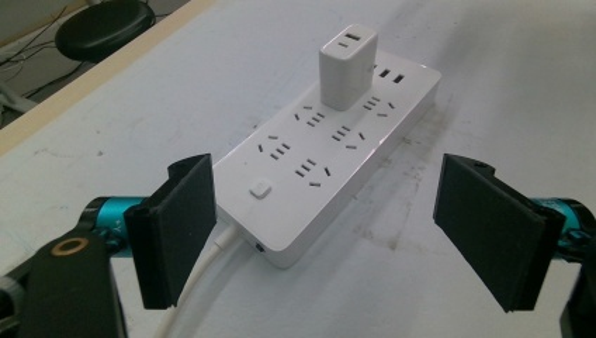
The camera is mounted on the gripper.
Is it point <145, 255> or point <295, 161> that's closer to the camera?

Point <145, 255>.

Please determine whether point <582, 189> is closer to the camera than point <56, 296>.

No.

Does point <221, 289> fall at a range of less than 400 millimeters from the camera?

Yes.

